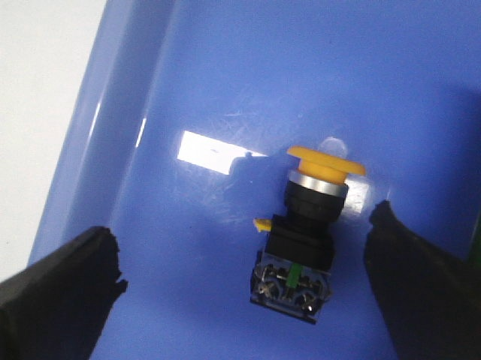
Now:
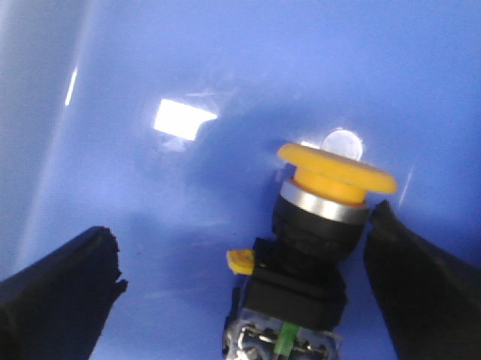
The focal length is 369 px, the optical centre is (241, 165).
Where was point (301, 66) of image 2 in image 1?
[303, 95]
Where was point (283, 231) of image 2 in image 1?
[291, 203]
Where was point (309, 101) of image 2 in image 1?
[309, 118]
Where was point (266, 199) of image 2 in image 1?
[280, 186]
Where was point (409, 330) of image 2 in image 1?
on the gripper
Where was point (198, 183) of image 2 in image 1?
[232, 176]
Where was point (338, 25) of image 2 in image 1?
[327, 68]
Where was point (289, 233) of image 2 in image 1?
[295, 204]
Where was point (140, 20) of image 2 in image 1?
[194, 67]
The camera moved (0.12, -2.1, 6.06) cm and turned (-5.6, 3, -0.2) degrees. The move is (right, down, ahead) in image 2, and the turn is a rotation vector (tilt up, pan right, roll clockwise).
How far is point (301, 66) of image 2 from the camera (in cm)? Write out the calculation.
In image 1: (303, 95)
Lens distortion: small
Corrected for the turn = (303, 95) rotated by (5.6, -3, 0.2) degrees = (285, 58)
Parallax in x = 285 - 301 = -16 px
Pixels from centre = 285 - 241 = 44 px
Depth = (focal length · move right - pixels from centre · move ahead) / parallax = (369 · 0.12 - 44 · 6.06) / (-16) = (44.28 - 266.64) / (-16) = -222.36 / (-16) = 13.9 cm
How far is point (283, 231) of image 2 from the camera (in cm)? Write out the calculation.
In image 1: (291, 203)
Lens distortion: small
Corrected for the turn = (291, 203) rotated by (5.6, -3, 0.2) degrees = (271, 167)
Parallax in y = 167 - 231 = -64 px
Pixels from centre = 167 - 165 = 2 px
Depth = (focal length · move down - pixels from centre · move ahead) / parallax = (369 · (-2.1) - 2 · 6.06) / (-64) = (-774.9 - 12.12) / (-64) = -787.02 / (-64) = 12.3 cm
